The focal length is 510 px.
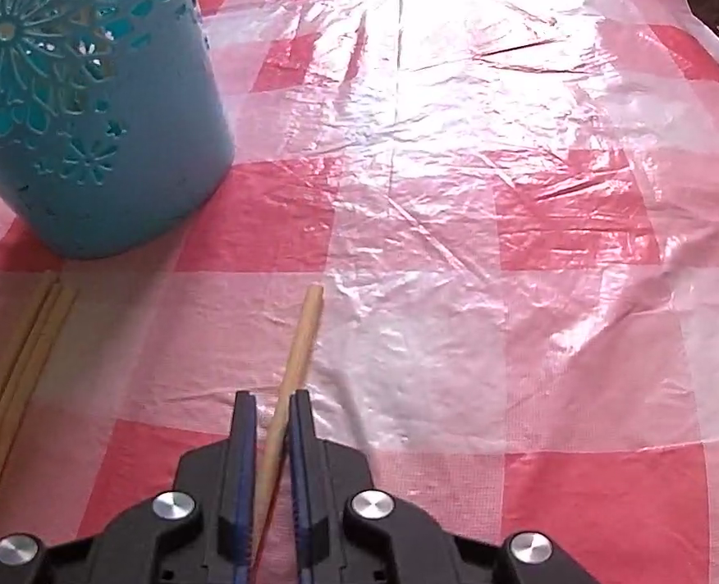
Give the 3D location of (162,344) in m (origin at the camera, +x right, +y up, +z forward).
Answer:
(-0.062, -0.017, 0.152)

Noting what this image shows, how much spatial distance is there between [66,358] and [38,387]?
1.5cm

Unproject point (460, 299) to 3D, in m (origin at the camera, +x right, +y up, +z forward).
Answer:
(0.030, -0.002, 0.146)

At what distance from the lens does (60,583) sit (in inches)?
2.23

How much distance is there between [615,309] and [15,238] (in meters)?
0.25

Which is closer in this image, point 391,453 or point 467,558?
point 467,558

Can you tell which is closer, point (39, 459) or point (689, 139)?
point (39, 459)

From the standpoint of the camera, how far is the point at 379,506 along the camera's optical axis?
0.08 meters

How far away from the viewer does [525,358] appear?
131mm

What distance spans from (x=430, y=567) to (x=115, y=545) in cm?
4.7

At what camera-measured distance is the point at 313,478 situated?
90 millimetres

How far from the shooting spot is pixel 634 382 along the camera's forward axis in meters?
0.12

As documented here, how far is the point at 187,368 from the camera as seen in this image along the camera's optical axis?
5.73 inches

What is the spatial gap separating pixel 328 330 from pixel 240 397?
35 mm

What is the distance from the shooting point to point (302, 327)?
14.9 centimetres

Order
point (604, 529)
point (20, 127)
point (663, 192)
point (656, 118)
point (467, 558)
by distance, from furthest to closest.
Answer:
point (656, 118), point (663, 192), point (20, 127), point (604, 529), point (467, 558)

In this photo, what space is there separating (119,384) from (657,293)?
16.9 cm

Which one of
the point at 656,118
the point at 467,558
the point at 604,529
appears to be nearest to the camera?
the point at 467,558

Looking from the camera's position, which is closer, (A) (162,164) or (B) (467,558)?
(B) (467,558)

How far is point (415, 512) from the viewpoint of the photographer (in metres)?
0.08

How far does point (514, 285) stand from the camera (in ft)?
0.48

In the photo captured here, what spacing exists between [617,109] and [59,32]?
0.21m

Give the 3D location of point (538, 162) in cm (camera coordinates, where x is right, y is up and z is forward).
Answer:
(6.8, 4.7, 17.5)
